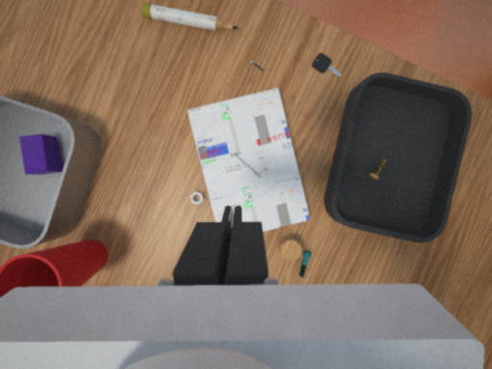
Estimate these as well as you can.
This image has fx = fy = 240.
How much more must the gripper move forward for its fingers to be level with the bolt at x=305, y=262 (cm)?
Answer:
14.7 centimeters
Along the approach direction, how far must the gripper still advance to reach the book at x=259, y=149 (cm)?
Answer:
17.7 centimeters
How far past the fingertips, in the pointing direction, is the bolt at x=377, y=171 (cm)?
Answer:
18.0 centimeters
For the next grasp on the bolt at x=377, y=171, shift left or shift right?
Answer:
right
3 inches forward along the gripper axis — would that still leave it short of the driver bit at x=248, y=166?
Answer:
yes
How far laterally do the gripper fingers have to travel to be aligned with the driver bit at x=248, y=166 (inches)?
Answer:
0.4 inches to the right
